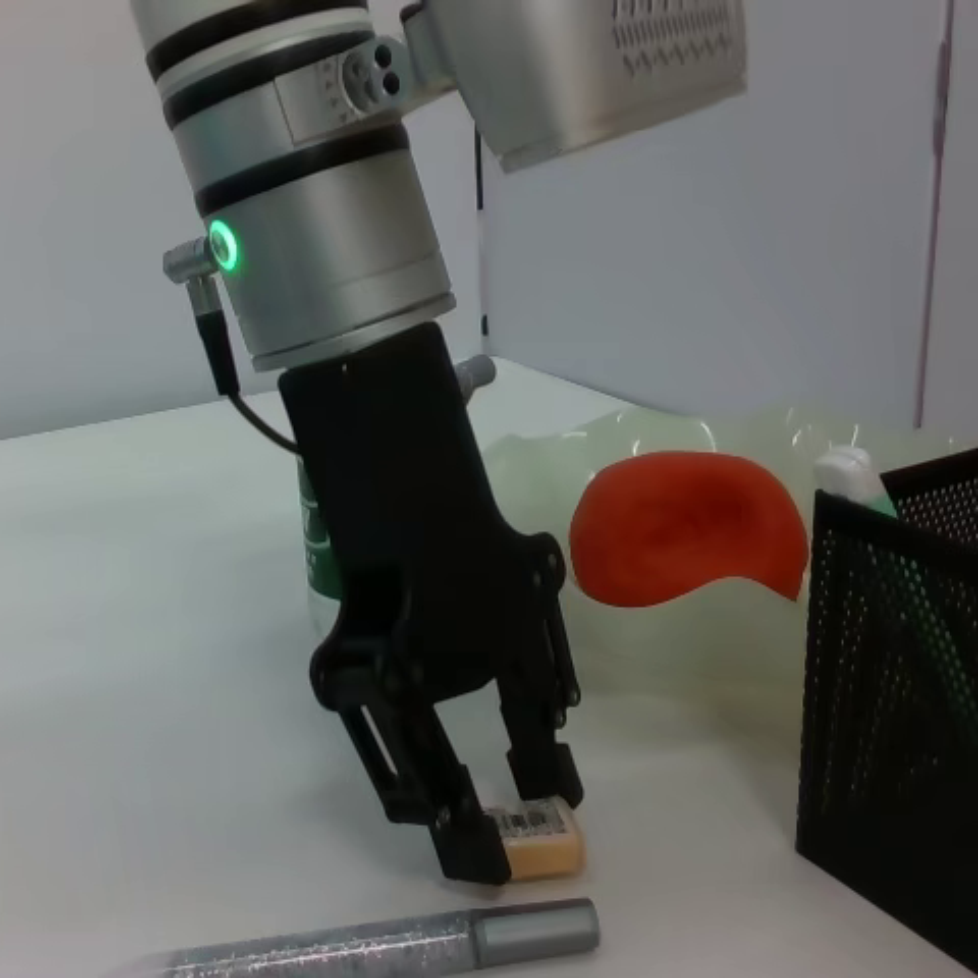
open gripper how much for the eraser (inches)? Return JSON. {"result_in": 0.9}
